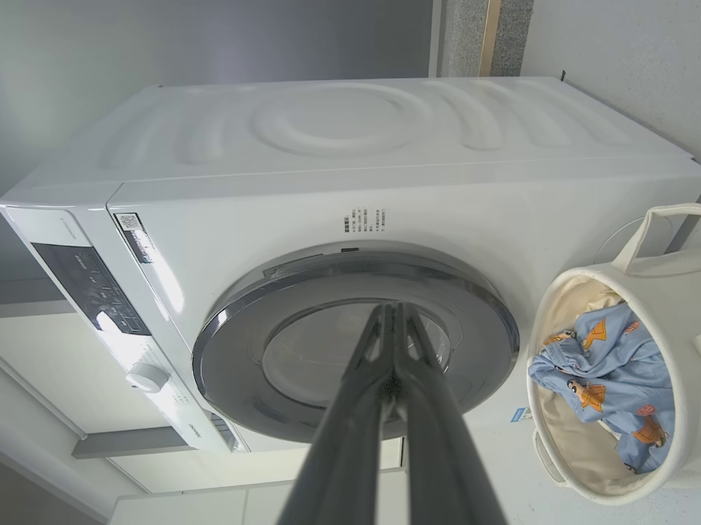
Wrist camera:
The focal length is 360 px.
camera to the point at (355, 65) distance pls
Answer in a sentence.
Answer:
I'd estimate 115.8 centimetres.
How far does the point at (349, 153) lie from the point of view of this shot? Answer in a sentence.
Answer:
It's about 45.9 centimetres away.
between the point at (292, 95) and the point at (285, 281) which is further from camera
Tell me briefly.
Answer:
The point at (292, 95), by depth.
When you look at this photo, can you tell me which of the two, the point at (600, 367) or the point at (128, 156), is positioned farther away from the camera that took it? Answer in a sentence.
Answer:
That's the point at (128, 156).
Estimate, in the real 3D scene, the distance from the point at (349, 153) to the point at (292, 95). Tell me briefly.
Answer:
Around 26.0 centimetres, point to point.
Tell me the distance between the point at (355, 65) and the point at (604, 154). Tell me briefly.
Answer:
approx 93.5 centimetres
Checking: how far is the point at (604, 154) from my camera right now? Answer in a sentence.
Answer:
It's about 42.9 centimetres away.
